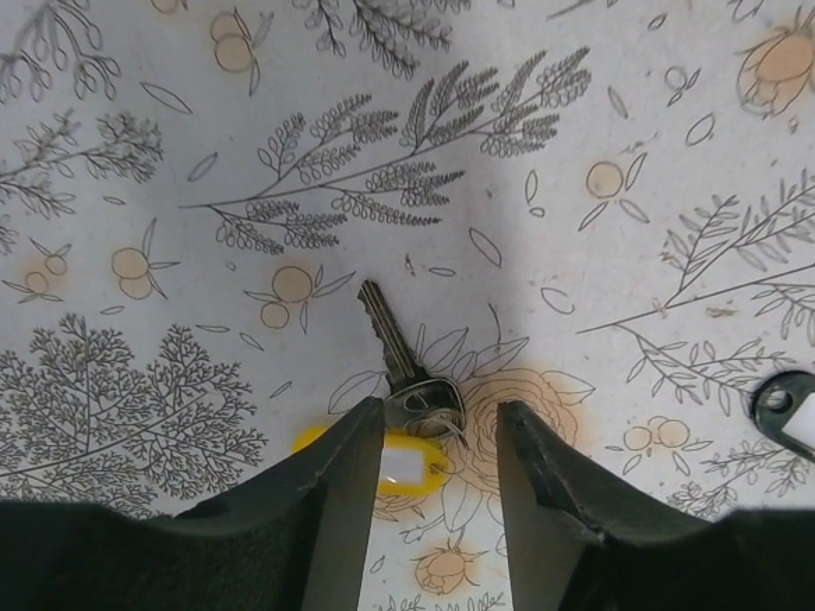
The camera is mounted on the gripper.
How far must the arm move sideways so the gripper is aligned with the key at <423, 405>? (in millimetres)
My estimate is 4mm to the left.
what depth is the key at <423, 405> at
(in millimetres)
160mm.
